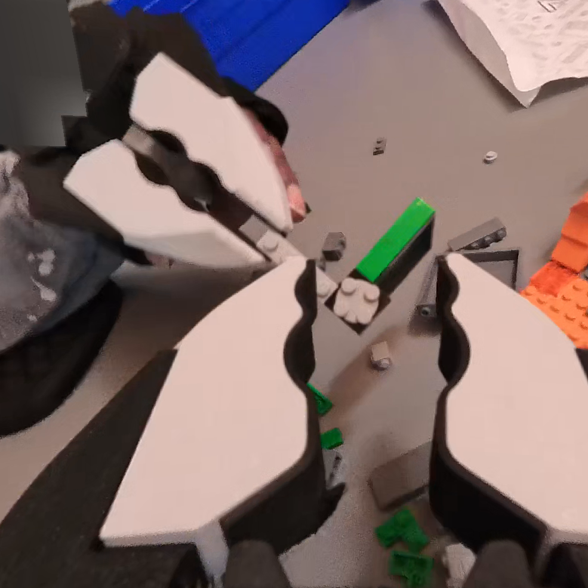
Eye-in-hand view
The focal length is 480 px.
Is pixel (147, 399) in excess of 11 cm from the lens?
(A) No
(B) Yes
(A)
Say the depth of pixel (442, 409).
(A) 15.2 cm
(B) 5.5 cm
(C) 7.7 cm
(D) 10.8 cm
(C)
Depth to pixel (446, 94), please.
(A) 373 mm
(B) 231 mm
(A)
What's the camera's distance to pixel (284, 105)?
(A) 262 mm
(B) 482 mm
(B)
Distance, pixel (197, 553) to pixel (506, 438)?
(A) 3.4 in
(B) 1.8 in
(B)
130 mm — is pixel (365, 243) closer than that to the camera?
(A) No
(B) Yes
(A)
